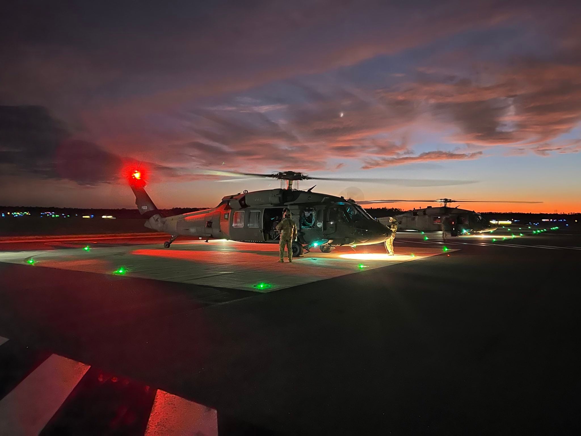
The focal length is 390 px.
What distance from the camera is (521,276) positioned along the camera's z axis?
1088 cm

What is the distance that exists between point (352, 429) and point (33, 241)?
95.6 feet

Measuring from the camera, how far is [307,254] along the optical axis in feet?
56.1

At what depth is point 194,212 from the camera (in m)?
19.5

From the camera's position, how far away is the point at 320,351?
477 cm

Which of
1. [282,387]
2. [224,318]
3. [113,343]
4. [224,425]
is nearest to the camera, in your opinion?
[224,425]

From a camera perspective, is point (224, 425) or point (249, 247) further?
point (249, 247)

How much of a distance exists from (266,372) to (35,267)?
11.4 metres

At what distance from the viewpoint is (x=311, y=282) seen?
9.61 metres

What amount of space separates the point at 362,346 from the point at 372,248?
58.5 feet

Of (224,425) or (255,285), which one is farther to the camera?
(255,285)

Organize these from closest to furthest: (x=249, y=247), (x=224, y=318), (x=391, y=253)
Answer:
(x=224, y=318) < (x=391, y=253) < (x=249, y=247)

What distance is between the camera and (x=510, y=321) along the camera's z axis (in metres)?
6.17

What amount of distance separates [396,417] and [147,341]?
132 inches

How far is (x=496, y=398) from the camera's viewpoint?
3561mm

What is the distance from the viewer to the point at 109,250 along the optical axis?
61.7 ft

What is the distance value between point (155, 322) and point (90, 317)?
3.98ft

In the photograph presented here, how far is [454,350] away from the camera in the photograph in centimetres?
483

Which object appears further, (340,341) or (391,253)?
(391,253)

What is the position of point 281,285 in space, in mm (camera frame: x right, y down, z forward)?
(-210, 1597, 9148)

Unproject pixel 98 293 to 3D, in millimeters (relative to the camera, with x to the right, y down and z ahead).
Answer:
(-4056, 1592, 8227)

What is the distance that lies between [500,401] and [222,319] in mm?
4009

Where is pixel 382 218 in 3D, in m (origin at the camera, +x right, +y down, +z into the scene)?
(8.44, 0.09, 35.59)
